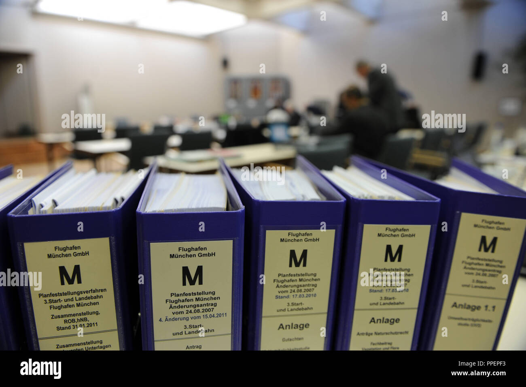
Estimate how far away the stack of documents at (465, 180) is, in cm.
73.6
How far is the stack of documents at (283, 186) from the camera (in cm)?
65.8
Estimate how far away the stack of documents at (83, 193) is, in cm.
58.9
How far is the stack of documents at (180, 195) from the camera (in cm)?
60.4
